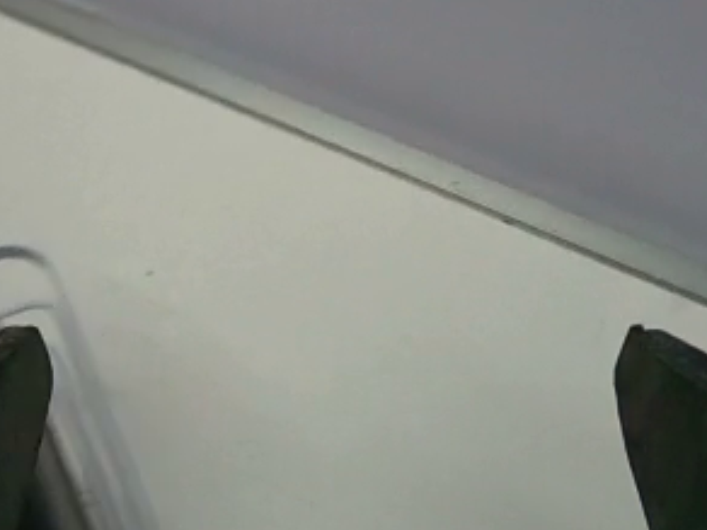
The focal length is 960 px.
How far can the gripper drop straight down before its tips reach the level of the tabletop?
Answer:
32.6 cm
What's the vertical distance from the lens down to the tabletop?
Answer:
45.9 cm
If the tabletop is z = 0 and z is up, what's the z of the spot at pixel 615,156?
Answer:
4.2 cm
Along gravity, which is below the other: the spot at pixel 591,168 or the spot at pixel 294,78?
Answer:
the spot at pixel 294,78
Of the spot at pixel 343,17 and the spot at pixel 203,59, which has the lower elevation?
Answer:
the spot at pixel 203,59
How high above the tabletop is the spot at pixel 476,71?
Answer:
6.7 cm
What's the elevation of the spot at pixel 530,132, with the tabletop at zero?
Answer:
3.4 cm
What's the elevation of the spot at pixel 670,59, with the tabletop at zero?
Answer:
12.6 cm
